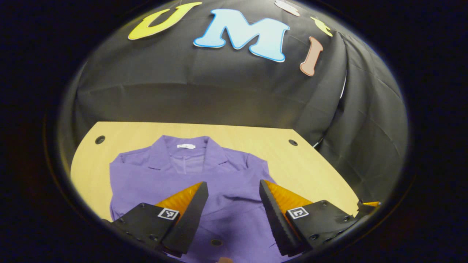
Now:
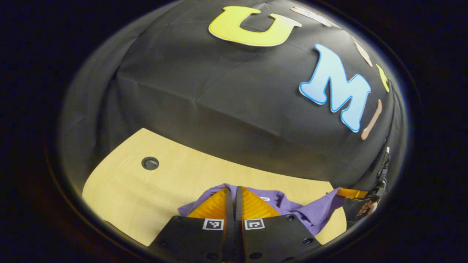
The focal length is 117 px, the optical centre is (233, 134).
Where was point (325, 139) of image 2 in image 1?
[246, 77]
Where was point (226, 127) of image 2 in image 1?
[145, 94]
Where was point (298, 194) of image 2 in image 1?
[240, 141]
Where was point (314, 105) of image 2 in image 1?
[214, 50]
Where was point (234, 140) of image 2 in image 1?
[155, 103]
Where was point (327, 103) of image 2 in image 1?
[228, 44]
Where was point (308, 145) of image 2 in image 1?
[227, 86]
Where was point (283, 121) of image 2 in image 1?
[186, 72]
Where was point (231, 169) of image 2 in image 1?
[160, 128]
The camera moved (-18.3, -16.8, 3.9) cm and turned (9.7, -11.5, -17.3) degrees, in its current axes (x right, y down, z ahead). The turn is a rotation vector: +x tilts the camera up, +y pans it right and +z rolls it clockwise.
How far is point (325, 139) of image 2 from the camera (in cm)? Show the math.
In image 1: (246, 77)
Lens distortion: too large to triangulate
Depth ≈ 37.2 cm
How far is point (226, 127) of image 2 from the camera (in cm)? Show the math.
In image 1: (145, 94)
Lens distortion: too large to triangulate
Depth ≈ 37.8 cm
